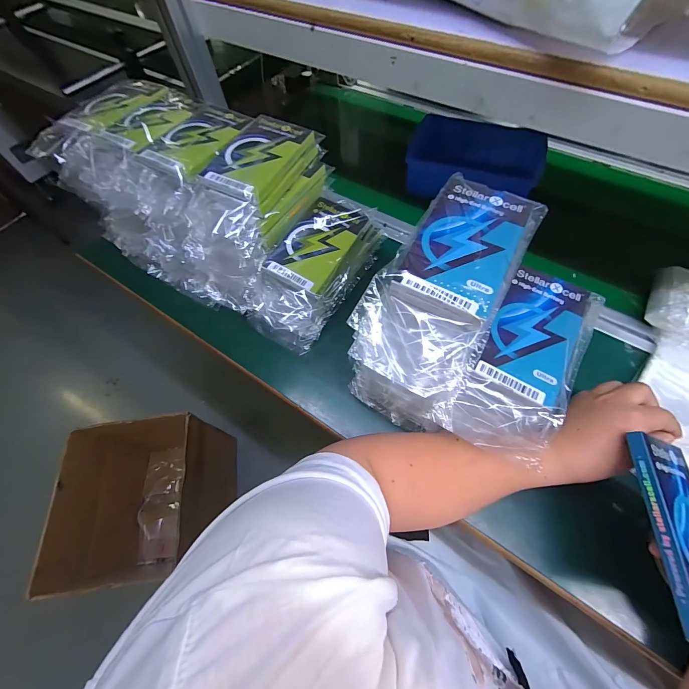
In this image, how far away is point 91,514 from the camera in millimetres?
817

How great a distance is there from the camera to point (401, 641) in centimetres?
16.2

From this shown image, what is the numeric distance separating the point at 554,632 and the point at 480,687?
29.6cm

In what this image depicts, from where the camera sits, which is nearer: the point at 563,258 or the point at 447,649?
the point at 447,649

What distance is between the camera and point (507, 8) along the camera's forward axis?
0.269 metres

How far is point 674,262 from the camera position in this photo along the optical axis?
0.529 metres

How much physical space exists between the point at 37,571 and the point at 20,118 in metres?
1.392

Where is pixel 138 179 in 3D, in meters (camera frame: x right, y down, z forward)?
(-0.253, -0.202, 0.377)

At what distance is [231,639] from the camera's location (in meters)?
0.106

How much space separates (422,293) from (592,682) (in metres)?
0.485

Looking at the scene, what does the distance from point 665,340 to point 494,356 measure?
271 mm

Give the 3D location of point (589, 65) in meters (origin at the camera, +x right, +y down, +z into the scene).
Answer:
(0.209, -0.237, 0.262)

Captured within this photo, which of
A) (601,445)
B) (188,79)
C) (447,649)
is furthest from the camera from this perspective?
(188,79)

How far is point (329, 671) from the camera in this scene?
11.1cm

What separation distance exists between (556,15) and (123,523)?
133.3cm

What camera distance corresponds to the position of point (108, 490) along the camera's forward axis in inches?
34.44

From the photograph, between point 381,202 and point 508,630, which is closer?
point 508,630

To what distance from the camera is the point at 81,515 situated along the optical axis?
78.8 centimetres

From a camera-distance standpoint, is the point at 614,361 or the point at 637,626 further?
the point at 614,361

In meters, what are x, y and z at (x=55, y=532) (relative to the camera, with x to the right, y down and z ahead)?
(-0.657, 0.428, 0.702)

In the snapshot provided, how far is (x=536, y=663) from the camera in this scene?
1.208ft

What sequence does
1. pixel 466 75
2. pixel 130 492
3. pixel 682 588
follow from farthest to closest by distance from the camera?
pixel 130 492 → pixel 466 75 → pixel 682 588
